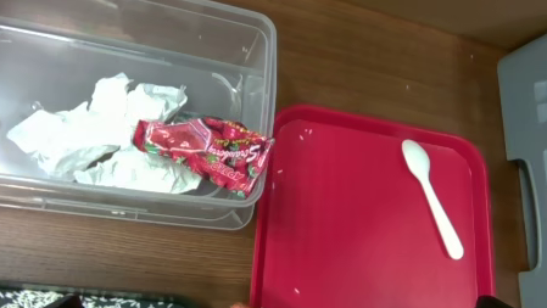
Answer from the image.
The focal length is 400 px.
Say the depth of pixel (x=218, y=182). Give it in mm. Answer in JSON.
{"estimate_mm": 344}

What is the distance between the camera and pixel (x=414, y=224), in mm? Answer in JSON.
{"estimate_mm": 472}

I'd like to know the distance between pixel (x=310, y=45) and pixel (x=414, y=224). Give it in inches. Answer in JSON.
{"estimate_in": 10.2}

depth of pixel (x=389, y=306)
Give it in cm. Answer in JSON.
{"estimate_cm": 43.4}

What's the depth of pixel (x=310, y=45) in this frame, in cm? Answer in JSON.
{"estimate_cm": 50.9}

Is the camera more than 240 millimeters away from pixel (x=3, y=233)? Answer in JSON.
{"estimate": true}

